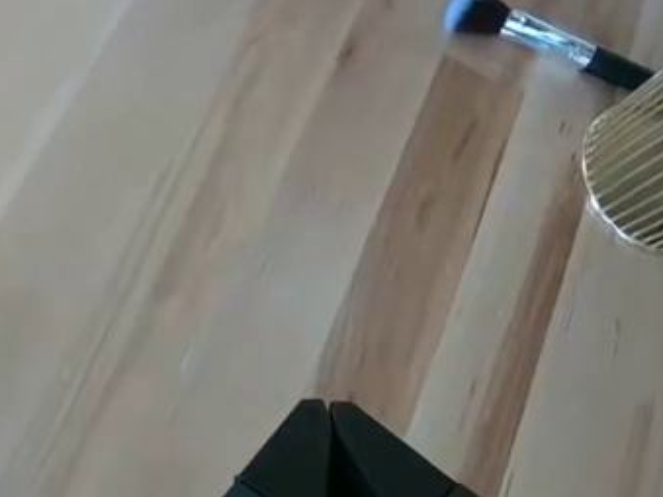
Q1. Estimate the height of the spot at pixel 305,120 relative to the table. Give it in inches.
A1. About 0.0 inches.

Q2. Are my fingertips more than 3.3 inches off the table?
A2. Yes.

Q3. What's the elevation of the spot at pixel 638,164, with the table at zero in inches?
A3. About 0.6 inches.

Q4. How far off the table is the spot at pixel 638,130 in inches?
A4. About 0.8 inches.

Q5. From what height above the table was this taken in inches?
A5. About 9.5 inches.

